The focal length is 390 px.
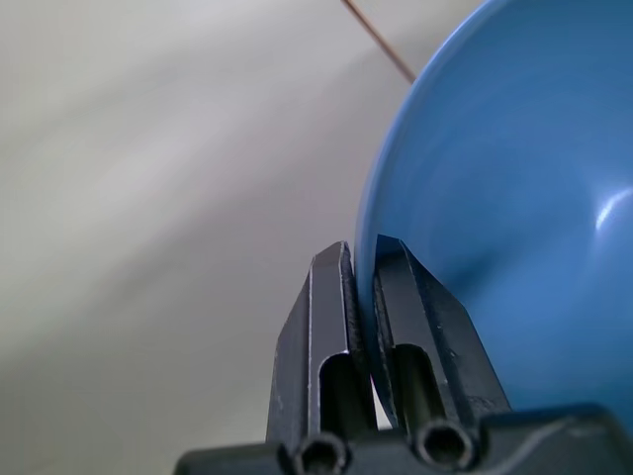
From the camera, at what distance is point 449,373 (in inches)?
2.31

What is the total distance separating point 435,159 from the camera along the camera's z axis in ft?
0.347

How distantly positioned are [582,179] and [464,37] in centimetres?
8.0

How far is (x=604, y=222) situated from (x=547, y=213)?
0.020 meters

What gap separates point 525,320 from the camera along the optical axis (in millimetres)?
128

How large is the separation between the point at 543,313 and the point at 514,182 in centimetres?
4.5

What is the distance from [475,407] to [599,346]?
101mm

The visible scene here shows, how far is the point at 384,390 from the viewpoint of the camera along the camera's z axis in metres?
0.068

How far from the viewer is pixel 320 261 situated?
8.4 cm

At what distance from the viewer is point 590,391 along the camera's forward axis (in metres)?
0.126

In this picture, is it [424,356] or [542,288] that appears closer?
[424,356]

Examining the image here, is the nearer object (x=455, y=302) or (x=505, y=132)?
(x=455, y=302)

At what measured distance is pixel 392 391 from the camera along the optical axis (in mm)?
65

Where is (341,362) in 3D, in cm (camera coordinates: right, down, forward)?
(0.5, 2.1, 6.4)

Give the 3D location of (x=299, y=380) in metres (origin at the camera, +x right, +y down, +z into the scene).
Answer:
(-0.002, 0.023, 0.063)

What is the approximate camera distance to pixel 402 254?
3.12 inches

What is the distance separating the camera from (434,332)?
65 millimetres

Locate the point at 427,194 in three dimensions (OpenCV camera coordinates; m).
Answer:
(0.033, -0.012, 0.110)

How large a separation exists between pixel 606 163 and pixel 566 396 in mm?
76
